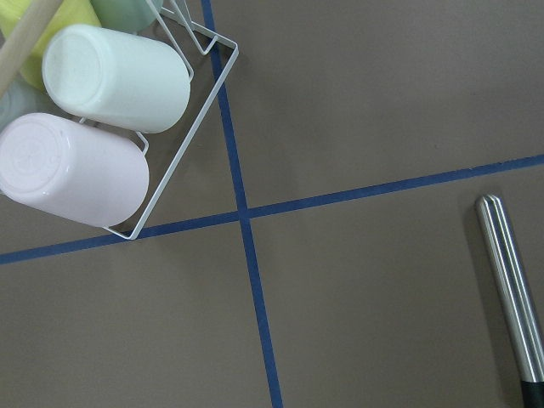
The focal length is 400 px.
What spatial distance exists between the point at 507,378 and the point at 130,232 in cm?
38.7

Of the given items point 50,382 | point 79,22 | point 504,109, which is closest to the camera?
point 79,22

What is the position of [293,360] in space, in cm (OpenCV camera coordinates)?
(2.0, 14.6, 37.4)

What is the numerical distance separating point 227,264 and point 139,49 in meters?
0.21

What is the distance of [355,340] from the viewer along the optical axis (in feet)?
1.23

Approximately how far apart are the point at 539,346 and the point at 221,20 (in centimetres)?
44.7

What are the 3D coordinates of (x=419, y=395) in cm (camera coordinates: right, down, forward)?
(13.8, 17.7, 36.9)

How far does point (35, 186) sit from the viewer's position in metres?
0.23

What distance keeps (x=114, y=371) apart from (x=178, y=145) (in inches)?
8.89

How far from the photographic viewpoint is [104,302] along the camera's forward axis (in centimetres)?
38.1

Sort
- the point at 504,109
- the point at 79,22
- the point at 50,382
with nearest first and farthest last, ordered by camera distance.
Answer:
the point at 79,22 < the point at 50,382 < the point at 504,109

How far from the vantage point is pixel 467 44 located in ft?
1.37

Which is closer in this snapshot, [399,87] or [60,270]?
[60,270]

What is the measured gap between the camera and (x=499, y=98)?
40.9 cm

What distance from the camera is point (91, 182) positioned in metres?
0.25

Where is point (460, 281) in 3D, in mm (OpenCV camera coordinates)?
(182, 73, 384)

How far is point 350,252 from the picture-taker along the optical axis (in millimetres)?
388

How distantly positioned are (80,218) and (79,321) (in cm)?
15.4

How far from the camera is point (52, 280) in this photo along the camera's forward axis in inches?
15.11

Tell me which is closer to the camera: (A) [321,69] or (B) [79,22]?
(B) [79,22]

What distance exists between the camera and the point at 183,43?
0.42 meters

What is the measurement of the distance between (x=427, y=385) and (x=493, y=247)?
14.4 centimetres

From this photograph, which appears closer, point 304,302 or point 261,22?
point 304,302
